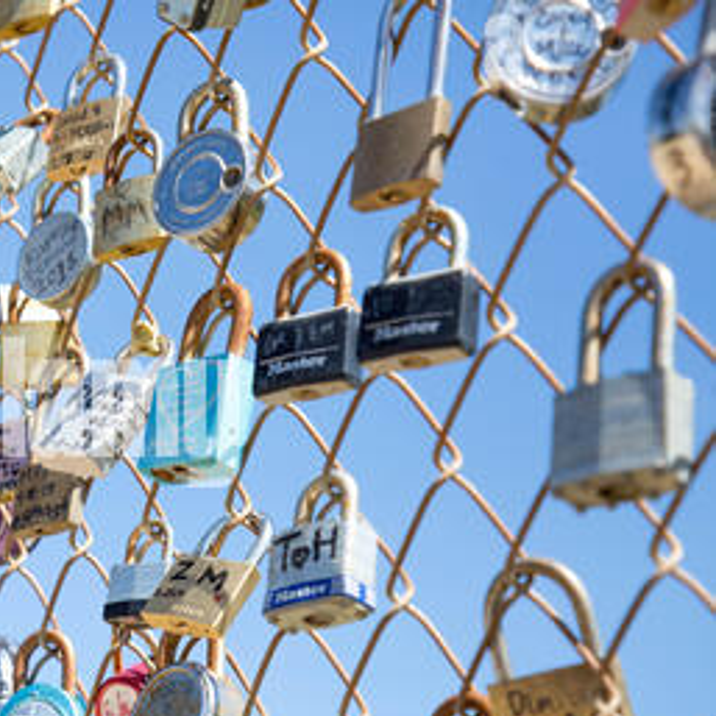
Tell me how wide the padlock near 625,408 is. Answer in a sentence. A gripper closing on the padlock near 625,408 needs an opening of about 4.3 centimetres.
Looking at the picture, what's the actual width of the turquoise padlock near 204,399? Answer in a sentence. Side to side, the width of the turquoise padlock near 204,399 is about 3.8 centimetres.
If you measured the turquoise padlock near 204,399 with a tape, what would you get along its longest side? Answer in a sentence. In the real world, the longest dimension of the turquoise padlock near 204,399 is about 7.8 centimetres.
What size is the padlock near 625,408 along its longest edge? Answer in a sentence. Taking its longest dimension, the padlock near 625,408 measures about 7.9 centimetres.
